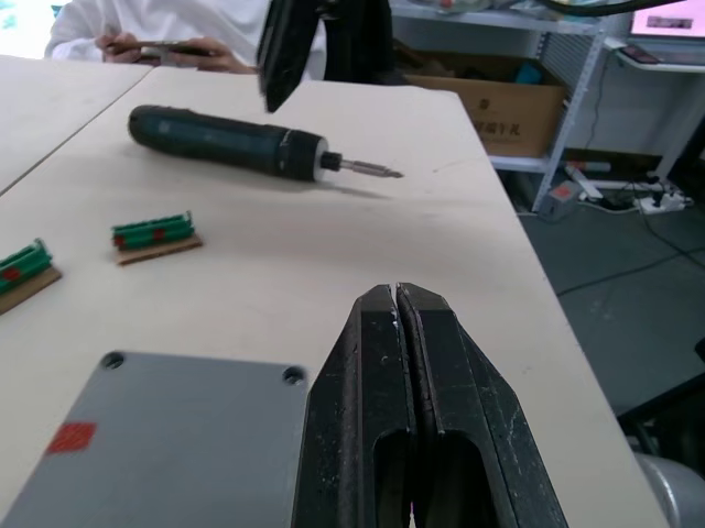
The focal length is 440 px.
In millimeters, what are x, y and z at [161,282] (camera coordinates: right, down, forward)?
(-113, 11, 255)

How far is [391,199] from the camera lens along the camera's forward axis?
351mm

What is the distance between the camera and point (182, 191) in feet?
1.091

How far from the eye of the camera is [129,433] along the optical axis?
12.8 cm

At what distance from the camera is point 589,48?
134.7cm

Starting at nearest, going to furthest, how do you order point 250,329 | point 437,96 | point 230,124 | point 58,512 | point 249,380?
point 58,512
point 249,380
point 250,329
point 230,124
point 437,96

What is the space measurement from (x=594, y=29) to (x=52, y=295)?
1559 millimetres

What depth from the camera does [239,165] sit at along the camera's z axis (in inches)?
14.17

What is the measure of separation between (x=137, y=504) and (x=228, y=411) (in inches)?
1.31

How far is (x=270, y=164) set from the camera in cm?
34.8

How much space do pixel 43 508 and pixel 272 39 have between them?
26.2 cm

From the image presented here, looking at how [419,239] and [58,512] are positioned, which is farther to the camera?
[419,239]

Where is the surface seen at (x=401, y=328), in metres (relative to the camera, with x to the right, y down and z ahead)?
(0.008, 0.011, 0.075)

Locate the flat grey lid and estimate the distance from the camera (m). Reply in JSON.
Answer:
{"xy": [165, 439], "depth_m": 0.127}

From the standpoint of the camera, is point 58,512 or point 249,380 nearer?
point 58,512

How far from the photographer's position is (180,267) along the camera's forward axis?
0.872 ft

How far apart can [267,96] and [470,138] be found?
0.251 m

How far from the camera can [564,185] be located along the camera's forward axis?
1.676 metres
